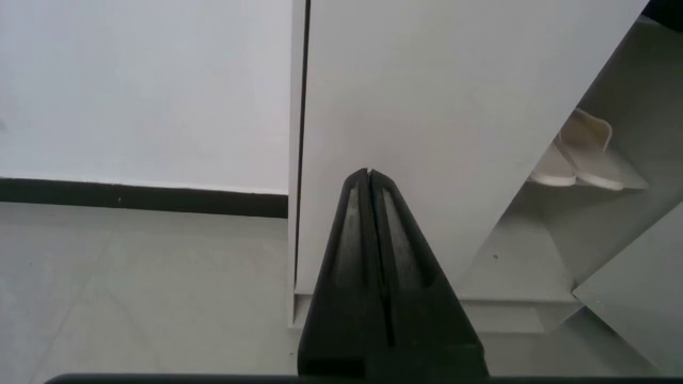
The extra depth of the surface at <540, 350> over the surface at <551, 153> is 17cm.
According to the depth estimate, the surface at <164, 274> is 65cm from the camera.
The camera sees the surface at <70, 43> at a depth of 51cm.
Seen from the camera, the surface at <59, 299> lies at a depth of 60cm.
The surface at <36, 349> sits 55cm from the camera.
